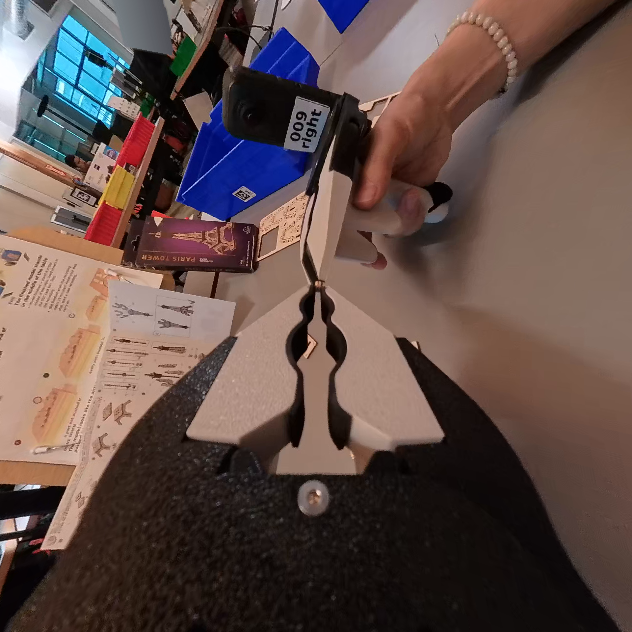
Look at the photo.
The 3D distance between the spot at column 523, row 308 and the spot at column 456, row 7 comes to 38.9 cm.
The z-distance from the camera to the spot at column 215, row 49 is 266.0 cm.
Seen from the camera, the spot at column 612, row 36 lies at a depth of 20.0 cm.
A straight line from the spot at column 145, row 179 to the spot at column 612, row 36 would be 226.0 cm long.
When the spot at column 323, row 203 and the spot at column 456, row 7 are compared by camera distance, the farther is the spot at column 456, row 7.
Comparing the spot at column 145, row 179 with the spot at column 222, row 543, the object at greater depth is the spot at column 145, row 179.
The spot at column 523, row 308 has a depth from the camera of 18.7 cm.
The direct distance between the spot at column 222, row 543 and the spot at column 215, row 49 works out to 389.8 cm.
